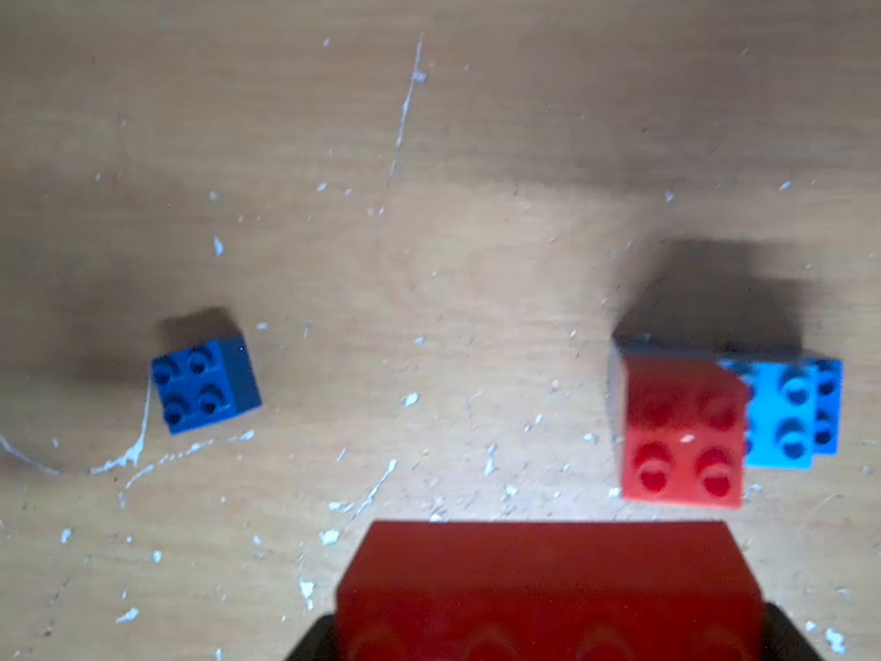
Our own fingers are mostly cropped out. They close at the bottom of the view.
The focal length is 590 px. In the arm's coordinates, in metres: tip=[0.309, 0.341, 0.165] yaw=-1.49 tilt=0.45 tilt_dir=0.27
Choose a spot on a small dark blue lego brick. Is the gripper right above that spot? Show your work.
Small dark blue lego brick: pixel (202, 377)
Going straight down, the gripper lands at: (532, 643)
Gap right in the image ≈ -0.150 m
Gap up in the image ≈ 0.020 m
Image right, in the arm's axes = (cos(yaw), sin(yaw)) = (cos(-1.49), sin(-1.49)) = (0.081, -0.997)
Image up, in the arm's axes = (-sin(yaw), cos(yaw)) = (0.997, 0.081)
Move = gap right × image right + gap up × image up = -0.150 × (0.081, -0.997) + 0.020 × (0.997, 0.081) = (0.008, 0.151) m
Goal = tip + move = (0.309, 0.341) + (0.008, 0.151) = (0.317, 0.492) m
Length of the move = √(0.008² + 0.151²) = 0.151 m
Lined up (within 0.02 m)? 0.151 ≥ 0.02, so no
